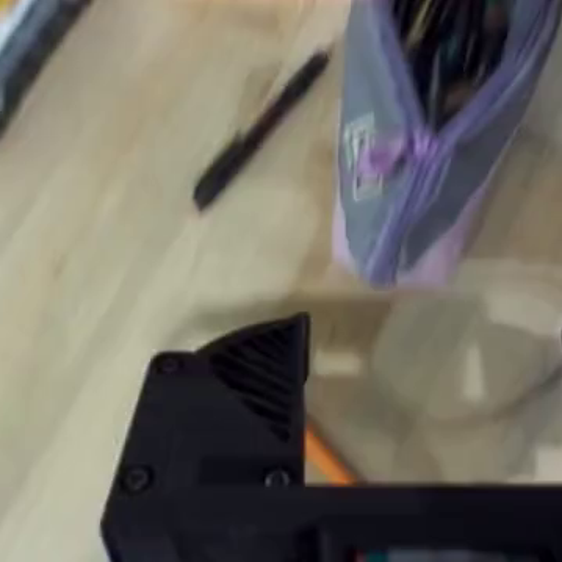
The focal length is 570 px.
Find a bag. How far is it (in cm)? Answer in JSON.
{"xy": [415, 169], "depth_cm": 26.4}
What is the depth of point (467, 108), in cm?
26.2
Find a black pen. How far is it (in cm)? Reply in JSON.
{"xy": [238, 152], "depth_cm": 35.4}
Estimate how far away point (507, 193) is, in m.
0.351
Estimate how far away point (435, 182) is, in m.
0.267
